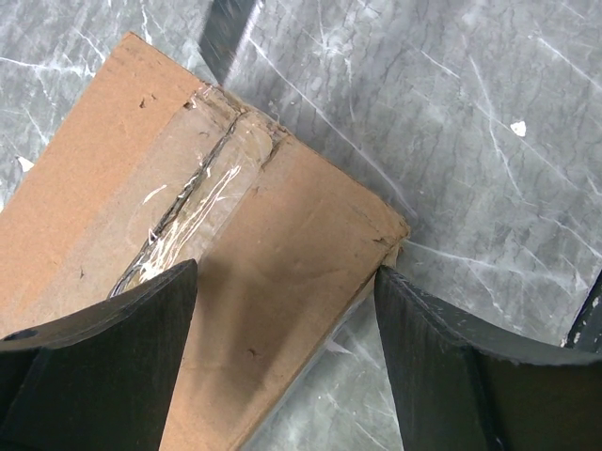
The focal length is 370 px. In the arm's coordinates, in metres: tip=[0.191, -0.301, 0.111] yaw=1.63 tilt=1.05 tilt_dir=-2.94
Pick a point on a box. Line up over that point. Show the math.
Box: pixel (162, 173)
Spot straight below the gripper: (285, 271)
Offset right in the image ≈ -0.054 m
Offset up in the image ≈ 0.042 m
Image right, in the arm's axes = (cos(yaw), sin(yaw)) = (cos(1.63), sin(1.63)) = (-0.059, 0.998)
Image up, in the arm's axes = (-sin(yaw), cos(yaw)) = (-0.998, -0.059)
Move = offset right × image right + offset up × image up = -0.054 × (-0.059, 0.998) + 0.042 × (-0.998, -0.059) = (-0.039, -0.056) m
Target = tip + move = (0.191, -0.301) + (-0.039, -0.056) = (0.152, -0.357) m
Distance to move = √((-0.039)² + (-0.056)²) = 0.068 m
Lined up already (within 0.02 m)? 0.068 ≥ 0.02, so no
